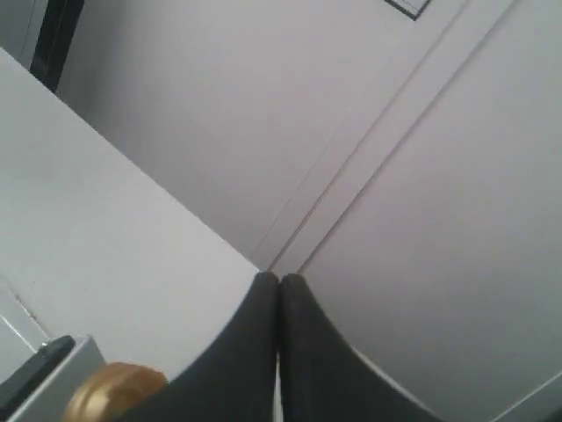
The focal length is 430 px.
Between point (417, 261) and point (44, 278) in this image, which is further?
point (417, 261)

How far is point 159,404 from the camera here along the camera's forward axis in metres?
0.061

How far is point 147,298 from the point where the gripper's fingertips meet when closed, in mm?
391

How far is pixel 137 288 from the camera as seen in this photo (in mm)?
478

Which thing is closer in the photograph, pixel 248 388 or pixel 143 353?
pixel 248 388

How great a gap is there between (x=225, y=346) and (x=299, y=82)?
89.7 centimetres

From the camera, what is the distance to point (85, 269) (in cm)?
46.6

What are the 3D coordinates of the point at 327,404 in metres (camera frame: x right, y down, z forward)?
(0.007, 0.030, 0.062)

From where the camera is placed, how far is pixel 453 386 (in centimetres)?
101.1

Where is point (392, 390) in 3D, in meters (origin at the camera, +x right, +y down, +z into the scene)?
(0.018, 0.031, 0.069)

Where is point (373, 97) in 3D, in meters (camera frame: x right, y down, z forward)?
(0.190, -0.194, 0.881)

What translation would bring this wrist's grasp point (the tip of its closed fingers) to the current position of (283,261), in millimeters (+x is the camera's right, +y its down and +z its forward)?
(9, 144, 990)

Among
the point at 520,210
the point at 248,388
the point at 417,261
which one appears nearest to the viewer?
the point at 248,388

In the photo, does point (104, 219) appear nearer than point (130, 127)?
Yes

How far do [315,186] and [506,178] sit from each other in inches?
15.18

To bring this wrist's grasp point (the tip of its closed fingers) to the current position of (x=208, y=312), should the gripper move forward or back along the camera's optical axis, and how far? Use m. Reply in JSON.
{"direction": "forward", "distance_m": 0.377}

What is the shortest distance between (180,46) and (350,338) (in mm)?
828

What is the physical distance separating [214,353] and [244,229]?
1.059 metres

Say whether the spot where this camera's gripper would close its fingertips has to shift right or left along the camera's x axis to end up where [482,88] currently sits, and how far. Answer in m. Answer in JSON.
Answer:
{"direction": "right", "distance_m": 0.371}

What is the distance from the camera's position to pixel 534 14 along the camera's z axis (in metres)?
0.732

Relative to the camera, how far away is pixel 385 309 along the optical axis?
1019 millimetres

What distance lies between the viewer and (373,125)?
0.899m

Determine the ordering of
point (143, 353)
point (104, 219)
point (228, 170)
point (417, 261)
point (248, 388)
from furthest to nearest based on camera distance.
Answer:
point (228, 170) → point (417, 261) → point (104, 219) → point (143, 353) → point (248, 388)

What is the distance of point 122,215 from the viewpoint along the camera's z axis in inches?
21.84

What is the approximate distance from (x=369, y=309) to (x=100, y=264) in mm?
722

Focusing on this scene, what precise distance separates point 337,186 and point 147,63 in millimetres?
570

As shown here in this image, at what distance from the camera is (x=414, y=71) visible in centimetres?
83.4
